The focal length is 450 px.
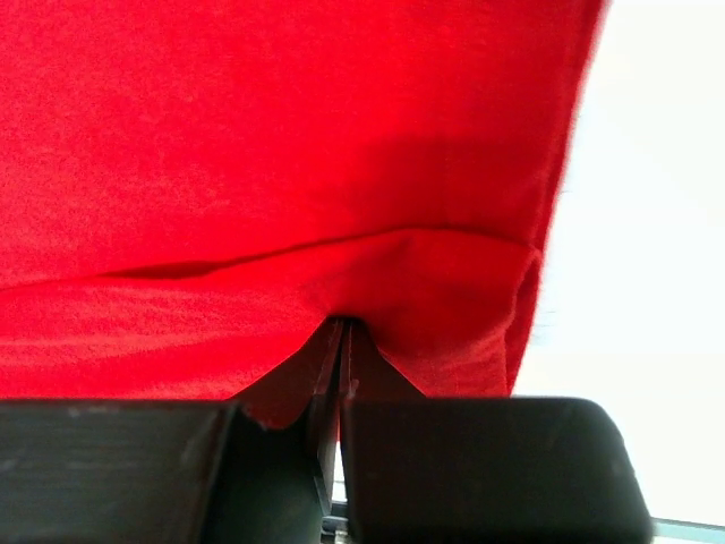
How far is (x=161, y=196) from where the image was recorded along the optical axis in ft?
0.38

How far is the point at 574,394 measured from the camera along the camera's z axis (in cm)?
16.0

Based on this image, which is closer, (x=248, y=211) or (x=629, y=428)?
(x=248, y=211)

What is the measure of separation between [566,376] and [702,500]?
0.425 feet

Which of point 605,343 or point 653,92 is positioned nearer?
point 653,92

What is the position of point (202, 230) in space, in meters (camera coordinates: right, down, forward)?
(-0.044, -0.013, 0.122)

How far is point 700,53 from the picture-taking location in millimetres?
76

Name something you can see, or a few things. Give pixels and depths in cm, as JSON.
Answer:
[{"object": "cloth", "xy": [295, 171], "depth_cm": 10.9}]

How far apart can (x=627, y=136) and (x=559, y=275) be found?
41 millimetres

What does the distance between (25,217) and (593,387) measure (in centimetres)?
18.7

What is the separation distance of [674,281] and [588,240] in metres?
0.03

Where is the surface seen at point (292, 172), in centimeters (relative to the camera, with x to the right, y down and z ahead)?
(-1.7, -2.6, 10.9)

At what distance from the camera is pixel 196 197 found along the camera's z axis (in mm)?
115

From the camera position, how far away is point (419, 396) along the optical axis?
0.08 meters

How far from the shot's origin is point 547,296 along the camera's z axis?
12.5 centimetres

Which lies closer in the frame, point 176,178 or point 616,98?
point 616,98

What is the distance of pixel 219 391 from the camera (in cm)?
16.1

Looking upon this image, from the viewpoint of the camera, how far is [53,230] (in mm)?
126
